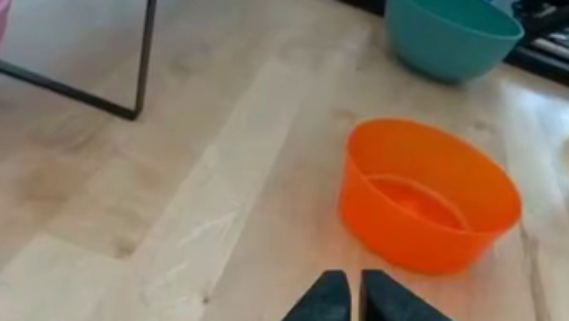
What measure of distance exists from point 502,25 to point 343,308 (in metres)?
0.609

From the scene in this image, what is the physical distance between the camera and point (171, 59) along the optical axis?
462 millimetres

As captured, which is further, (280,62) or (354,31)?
(354,31)

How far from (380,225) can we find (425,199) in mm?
88

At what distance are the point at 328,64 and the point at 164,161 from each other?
0.248 m

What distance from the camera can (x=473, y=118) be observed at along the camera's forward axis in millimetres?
548

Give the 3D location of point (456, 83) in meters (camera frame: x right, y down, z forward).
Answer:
(0.187, -0.083, 0.609)

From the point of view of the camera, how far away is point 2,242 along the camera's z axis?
0.262 metres

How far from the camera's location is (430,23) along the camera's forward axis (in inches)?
21.57

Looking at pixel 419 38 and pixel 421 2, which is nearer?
pixel 419 38

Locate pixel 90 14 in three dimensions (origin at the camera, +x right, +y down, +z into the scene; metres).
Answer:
(-0.164, -0.123, 0.489)

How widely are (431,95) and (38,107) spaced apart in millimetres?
365

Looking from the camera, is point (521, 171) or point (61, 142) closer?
point (61, 142)

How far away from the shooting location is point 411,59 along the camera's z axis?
0.585m

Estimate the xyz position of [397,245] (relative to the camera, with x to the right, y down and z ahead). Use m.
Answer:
(0.065, 0.050, 0.318)

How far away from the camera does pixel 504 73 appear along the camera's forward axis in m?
0.688

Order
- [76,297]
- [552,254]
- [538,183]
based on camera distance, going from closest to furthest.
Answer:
[76,297] → [552,254] → [538,183]

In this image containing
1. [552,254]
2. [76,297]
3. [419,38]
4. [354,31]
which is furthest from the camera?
[354,31]

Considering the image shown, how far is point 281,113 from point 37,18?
0.682 feet

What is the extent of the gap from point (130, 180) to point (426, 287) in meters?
0.183

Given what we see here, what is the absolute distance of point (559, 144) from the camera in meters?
0.558

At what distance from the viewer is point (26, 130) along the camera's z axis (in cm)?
33.6

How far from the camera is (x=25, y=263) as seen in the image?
0.840 feet
